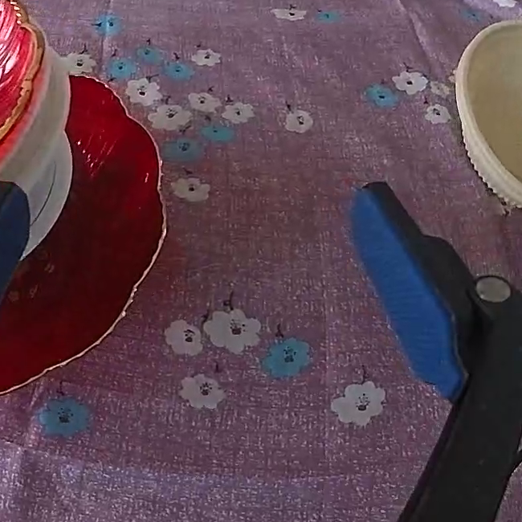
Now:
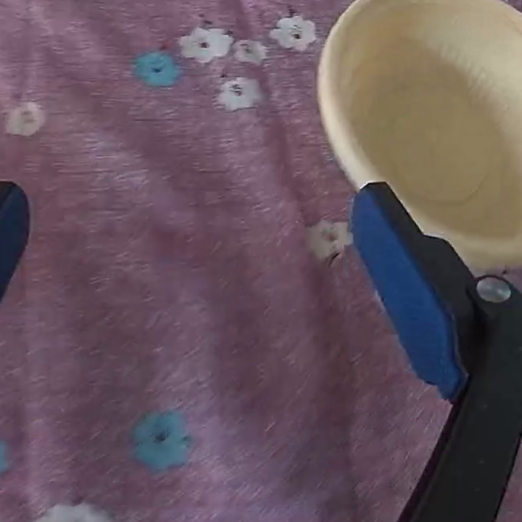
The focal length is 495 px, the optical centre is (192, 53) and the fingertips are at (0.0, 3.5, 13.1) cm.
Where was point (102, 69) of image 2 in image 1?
[345, 93]
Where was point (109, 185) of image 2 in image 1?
[366, 166]
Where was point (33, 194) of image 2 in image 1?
[313, 171]
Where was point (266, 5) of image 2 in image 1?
[443, 59]
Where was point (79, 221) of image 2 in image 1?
[349, 188]
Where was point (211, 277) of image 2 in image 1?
[437, 223]
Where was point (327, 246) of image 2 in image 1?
[502, 207]
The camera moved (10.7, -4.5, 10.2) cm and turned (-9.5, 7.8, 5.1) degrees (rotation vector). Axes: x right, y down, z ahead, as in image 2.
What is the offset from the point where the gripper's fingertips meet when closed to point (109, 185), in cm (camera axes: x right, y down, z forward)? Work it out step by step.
Same point in image 1: (366, 166)
Lens distortion: too large to triangulate
Depth by eye ≈ 20.7 cm
Right of the camera ≈ -3.6 cm
Down from the camera ≈ 5.8 cm
From the fingertips = (right, down, depth) - fingertips = (-3.6, 5.8, 20.7) - (0.0, 3.5, 13.1) = (-3.6, 2.3, 7.6) cm
Between the fingers? no
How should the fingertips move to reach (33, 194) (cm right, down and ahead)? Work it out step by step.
Same point in image 1: (313, 171)
Lens distortion: too large to triangulate
Depth by eye ≈ 20.3 cm
Right of the camera ≈ -7.0 cm
Down from the camera ≈ 6.2 cm
From the fingertips = (right, down, depth) - fingertips = (-7.0, 6.2, 20.3) - (0.0, 3.5, 13.1) = (-7.0, 2.7, 7.2) cm
Between the fingers? no
